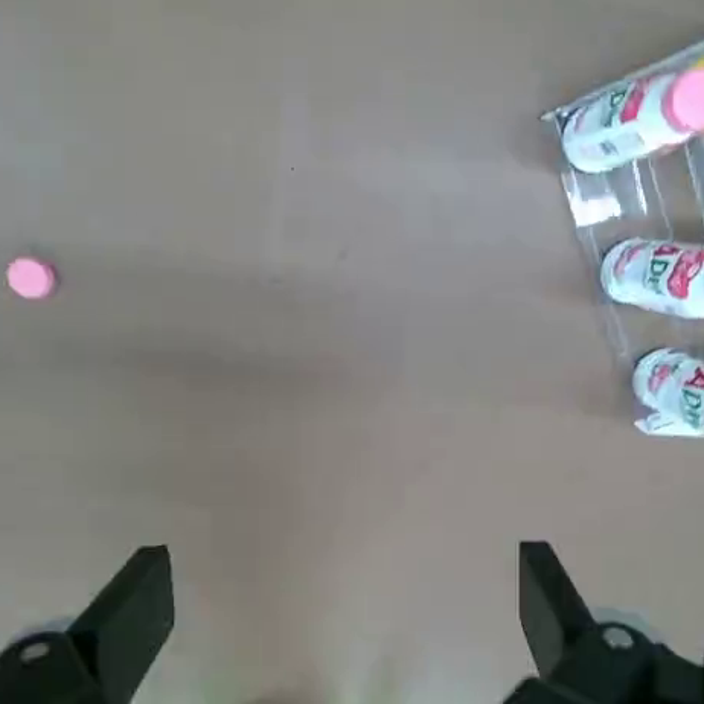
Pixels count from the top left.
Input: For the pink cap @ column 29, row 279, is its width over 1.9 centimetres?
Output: yes
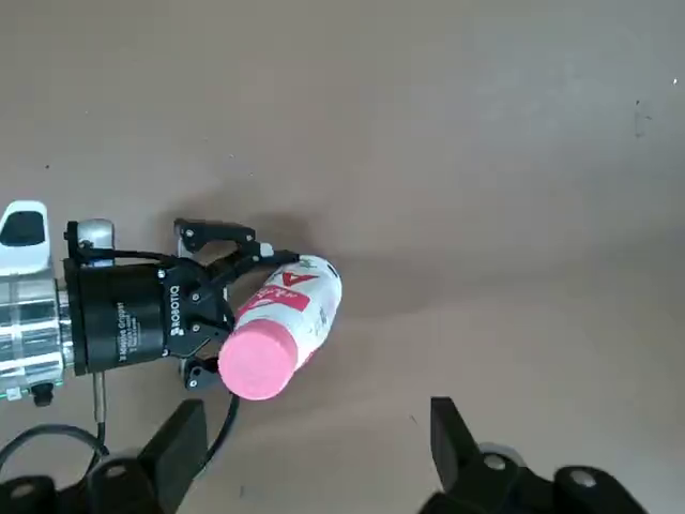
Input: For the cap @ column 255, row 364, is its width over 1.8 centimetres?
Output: yes
